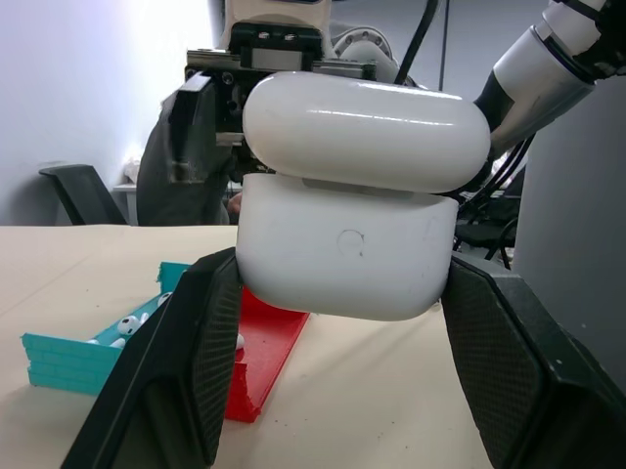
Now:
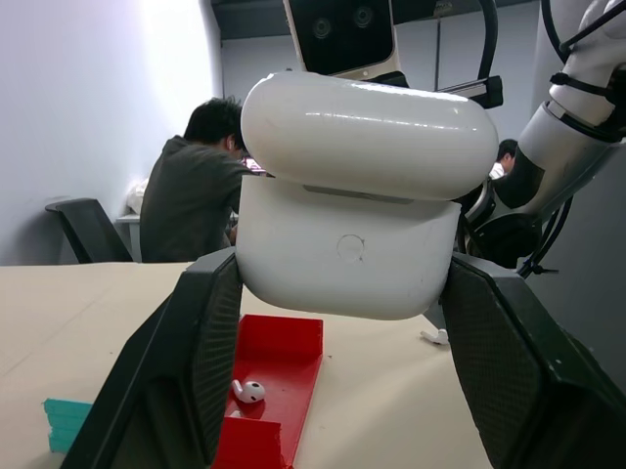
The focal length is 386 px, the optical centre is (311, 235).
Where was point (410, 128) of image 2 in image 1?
moved
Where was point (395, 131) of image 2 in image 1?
moved
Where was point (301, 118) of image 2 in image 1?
moved
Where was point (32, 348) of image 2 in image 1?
[18, 297]
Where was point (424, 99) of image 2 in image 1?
on the gripper
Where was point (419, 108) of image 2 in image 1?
on the gripper
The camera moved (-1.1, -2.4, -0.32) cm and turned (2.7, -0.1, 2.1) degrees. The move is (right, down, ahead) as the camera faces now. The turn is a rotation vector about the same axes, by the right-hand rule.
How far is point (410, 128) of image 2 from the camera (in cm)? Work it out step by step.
In image 1: it moved, so can't triangulate
Estimated depth ≈ 7.4 cm
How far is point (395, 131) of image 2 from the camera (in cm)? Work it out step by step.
In image 1: it moved, so can't triangulate
Estimated depth ≈ 7.4 cm
